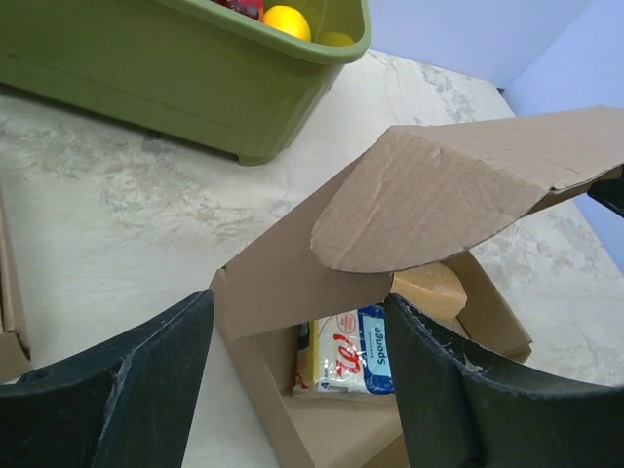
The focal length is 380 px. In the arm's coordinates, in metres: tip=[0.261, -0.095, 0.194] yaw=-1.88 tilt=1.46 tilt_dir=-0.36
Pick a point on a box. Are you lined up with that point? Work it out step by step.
Box: at (432, 190)
Where the gripper would land if lowered vertically: (297, 299)
Gap right in the image: about 0.016 m
Gap up in the image: about 0.008 m
Image right, in the arm's axes = (cos(yaw), sin(yaw)) = (cos(-1.88), sin(-1.88)) = (-0.304, -0.953)
Image up, in the arm's axes = (-sin(yaw), cos(yaw)) = (0.953, -0.304)
Move = gap right * image right + gap up * image up = 0.016 * (-0.304, -0.953) + 0.008 * (0.953, -0.304) = (0.003, -0.018) m
New position = tip + move = (0.261, -0.095) + (0.003, -0.018) = (0.264, -0.113) m
Length of the move = sqrt(0.003^2 + (-0.018)^2) = 0.018 m
Lined up (within 0.02 m)? 0.018 < 0.02, so yes
